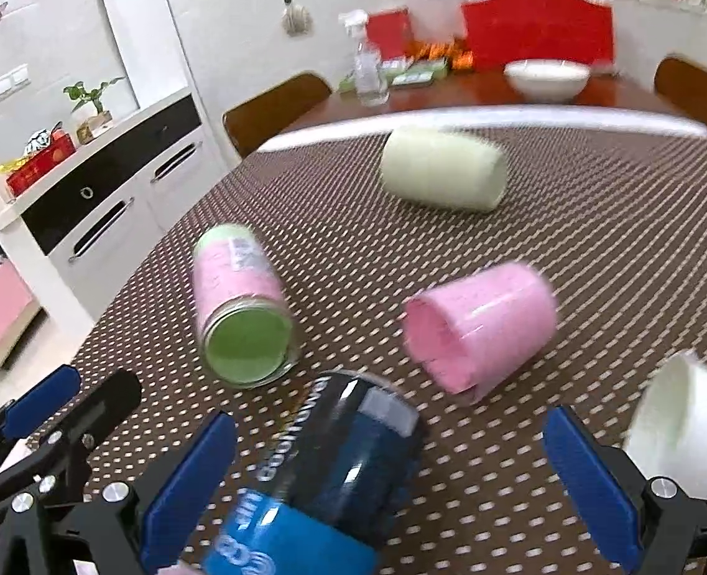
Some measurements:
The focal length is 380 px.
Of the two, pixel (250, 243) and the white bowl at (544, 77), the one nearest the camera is pixel (250, 243).
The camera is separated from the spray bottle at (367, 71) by 73 centimetres.
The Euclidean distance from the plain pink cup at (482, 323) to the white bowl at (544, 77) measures 60 centimetres.
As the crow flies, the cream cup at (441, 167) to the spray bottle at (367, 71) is 55 centimetres.
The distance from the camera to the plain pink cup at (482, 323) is 18 centimetres.
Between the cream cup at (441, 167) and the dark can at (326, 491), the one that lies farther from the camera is the cream cup.
